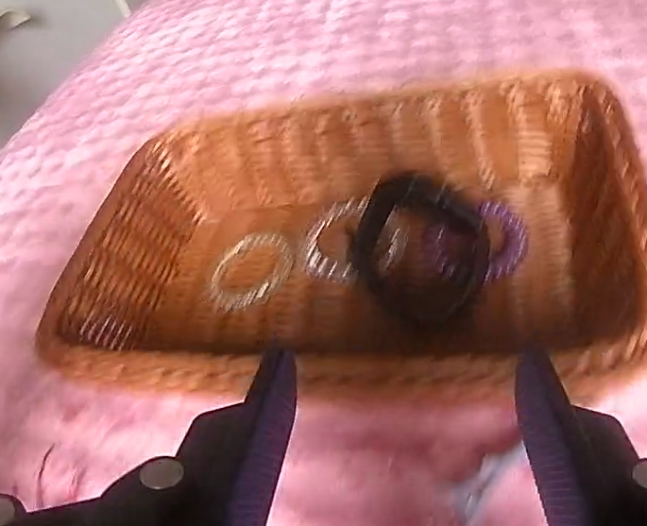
If I'm looking through this camera, how far away is the spot at (628, 318)? Tell me briefly.
Somewhere near 0.190 m.
Please report the distance between the lens and the spot at (131, 512). Tell me briefly.
Maybe 0.076 m.
In this picture, how far from the camera is the spot at (510, 45)? Answer in a sentence.
I'd say 0.434 m.
